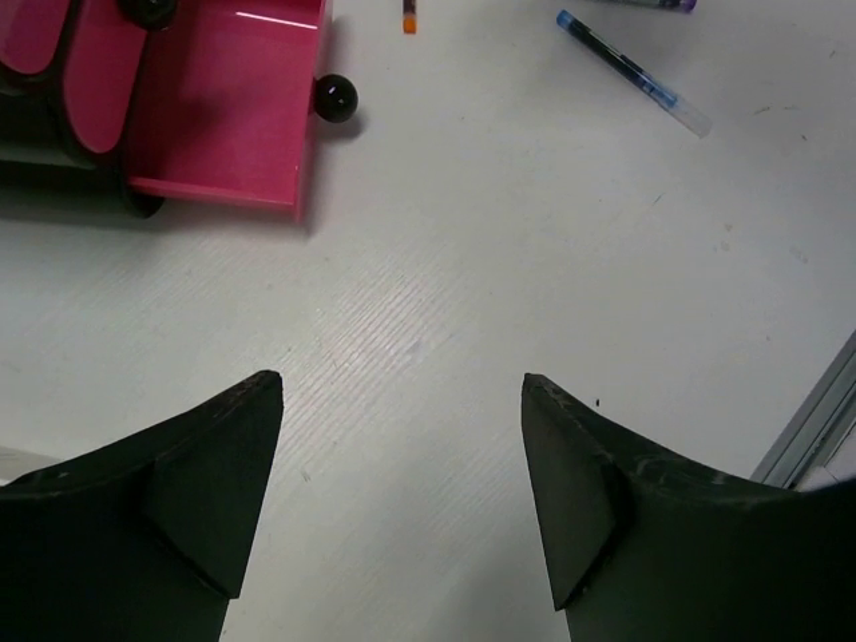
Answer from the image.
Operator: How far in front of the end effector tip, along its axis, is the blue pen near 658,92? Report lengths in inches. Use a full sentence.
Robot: Along where the gripper points, the separation between its tips and the blue pen near 658,92 is 11.8in.
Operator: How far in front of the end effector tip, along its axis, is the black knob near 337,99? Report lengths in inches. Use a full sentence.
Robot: Along where the gripper points, the separation between its tips and the black knob near 337,99 is 9.8in.
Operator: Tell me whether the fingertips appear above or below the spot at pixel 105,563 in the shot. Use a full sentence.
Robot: The fingertips appear above the spot at pixel 105,563 in the shot.
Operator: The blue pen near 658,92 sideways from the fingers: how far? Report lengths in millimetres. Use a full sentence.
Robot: For the fingers to line up with the blue pen near 658,92, the hand should shift 182mm right.
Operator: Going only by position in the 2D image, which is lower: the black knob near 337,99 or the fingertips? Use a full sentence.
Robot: In the 2D image, the fingertips appear lower than the black knob near 337,99.
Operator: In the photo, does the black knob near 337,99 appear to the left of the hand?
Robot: Yes
